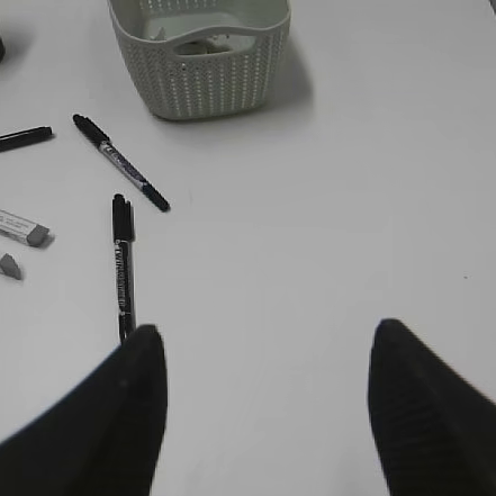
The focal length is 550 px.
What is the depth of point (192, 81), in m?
0.470
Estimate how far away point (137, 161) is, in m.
0.482
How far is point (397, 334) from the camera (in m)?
0.110
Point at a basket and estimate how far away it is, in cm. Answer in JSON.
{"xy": [203, 59], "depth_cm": 45.1}
